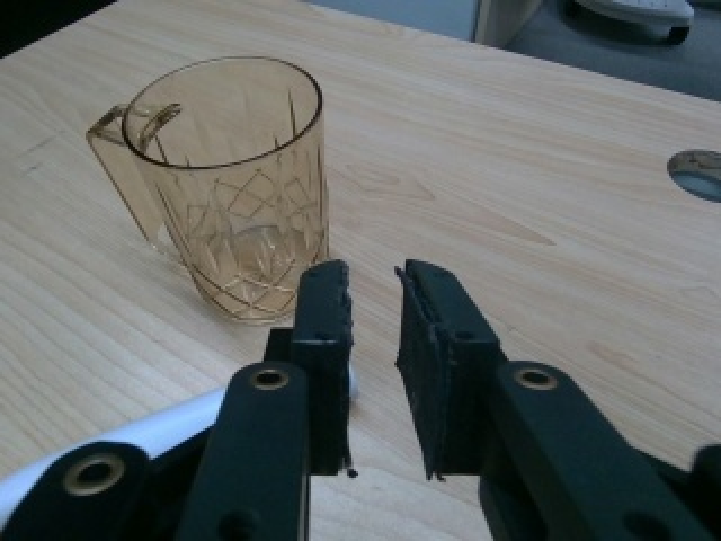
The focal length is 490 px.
What is the distance between the camera and point (521, 46)?
(A) 1.651 metres (B) 0.975 metres (C) 0.575 metres (D) 0.340 metres
Answer:
A
Of the two, point (46, 46) and point (381, 253), which is closest to the camera?
(A) point (46, 46) (B) point (381, 253)
Answer:
B
Which object lies further away from the lens, point (174, 32) or point (564, 28)?
(A) point (564, 28) (B) point (174, 32)
Answer:
A
Pick the farther one: point (264, 373) or point (521, 325).
(A) point (521, 325) (B) point (264, 373)
Answer:
A
